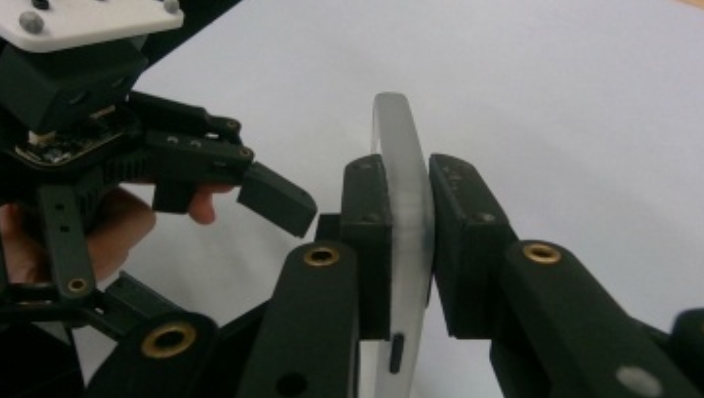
So how far away from us is the surface at <535, 30> in this picture?
A) 12.8 inches
B) 27.4 inches
Answer:
A) 12.8 inches
What's the depth of the surface at <521, 313> in this frame?
A) 2.6 inches
B) 1.4 inches
Answer:
A) 2.6 inches
How far is the surface at <601, 131> from the surface at <535, 30>?
A) 4.3 inches
B) 2.7 inches
Answer:
A) 4.3 inches
What depth does the camera see the surface at <344, 118> at?
A) 24.2 inches
B) 13.7 inches
Answer:
B) 13.7 inches
What's the as-the-crow-flies distance from the surface at <679, 188> to the surface at <521, 313>?
A) 18.7 inches
B) 9.0 inches
C) 38.6 inches
Answer:
B) 9.0 inches
whats closer to the camera the surface at <679, 188> or the surface at <634, 38>
A) the surface at <679, 188>
B) the surface at <634, 38>
Answer:
A) the surface at <679, 188>
From this vantage point, how far off is the surface at <601, 131>?
A) 6.6 inches
B) 10.4 inches
Answer:
B) 10.4 inches
